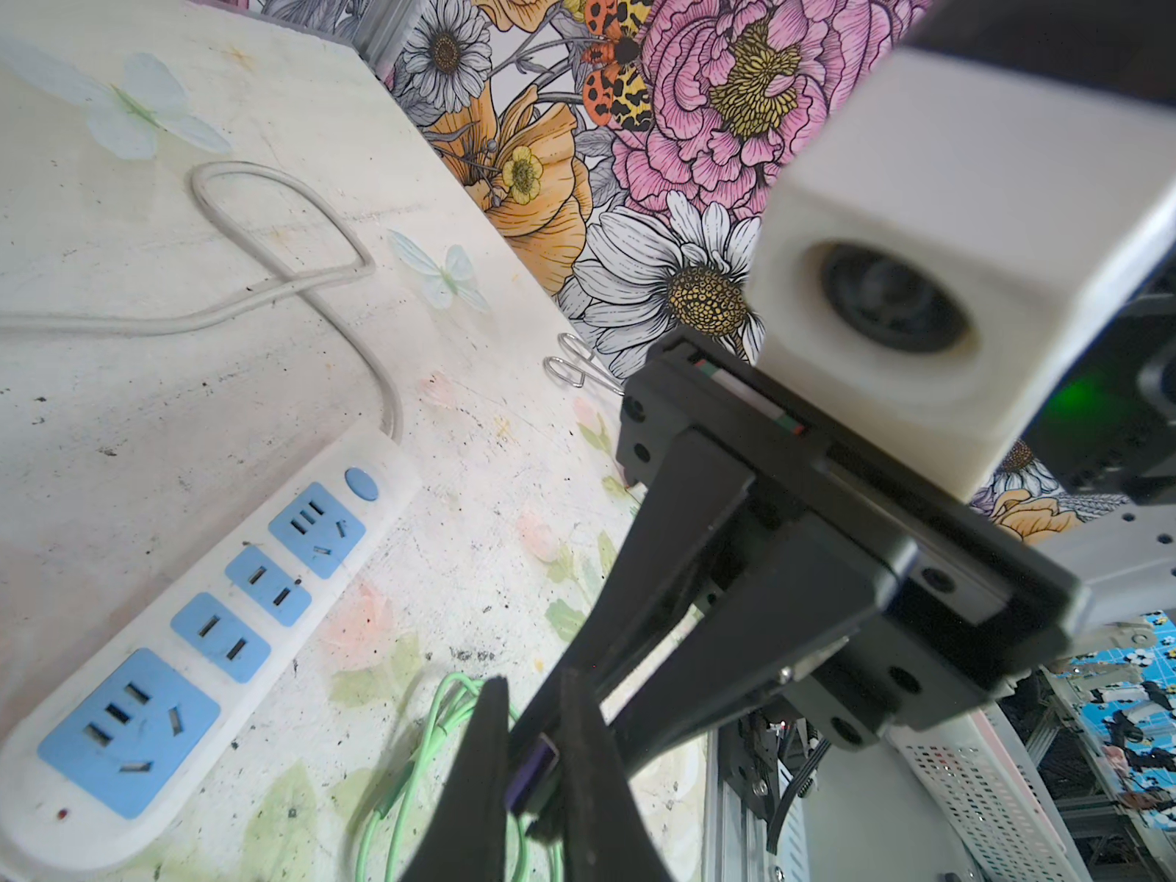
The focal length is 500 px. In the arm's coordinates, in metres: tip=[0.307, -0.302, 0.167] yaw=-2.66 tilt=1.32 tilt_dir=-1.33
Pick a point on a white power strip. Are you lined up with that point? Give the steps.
White power strip: pixel (194, 655)
Spot straight below the gripper: (235, 808)
Offset right in the image ≈ -0.037 m
Offset up in the image ≈ 0.036 m
Image right, in the arm's axes = (cos(yaw), sin(yaw)) = (cos(-2.66), sin(-2.66)) = (-0.886, -0.463)
Image up, in the arm's axes = (-sin(yaw), cos(yaw)) = (0.463, -0.886)
Move = offset right × image right + offset up × image up = -0.037 × (-0.886, -0.463) + 0.036 × (0.463, -0.886) = (0.049, -0.015) m
New position = tip + move = (0.307, -0.302) + (0.049, -0.015) = (0.356, -0.317) m
Length of the move = √(0.049² + (-0.015)²) = 0.051 m
Lined up (within 0.02 m)? 0.051 ≥ 0.02, so no
